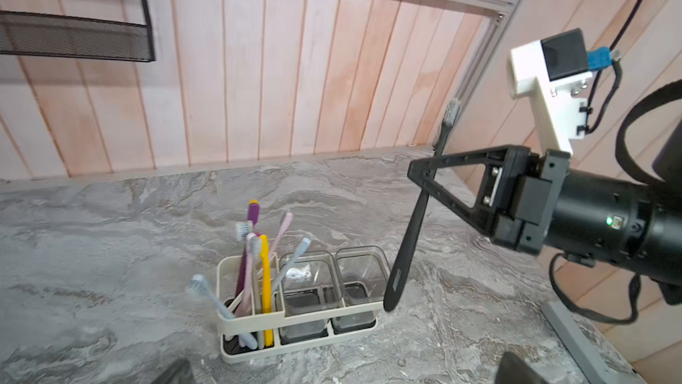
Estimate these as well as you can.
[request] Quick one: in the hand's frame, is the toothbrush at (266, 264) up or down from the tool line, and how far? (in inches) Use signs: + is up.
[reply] -4.5
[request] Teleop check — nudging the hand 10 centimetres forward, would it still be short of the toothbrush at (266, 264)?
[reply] Yes.
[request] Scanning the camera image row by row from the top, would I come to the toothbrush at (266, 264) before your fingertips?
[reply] Yes.
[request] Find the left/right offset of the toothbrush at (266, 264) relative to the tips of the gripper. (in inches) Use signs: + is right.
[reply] -3.2
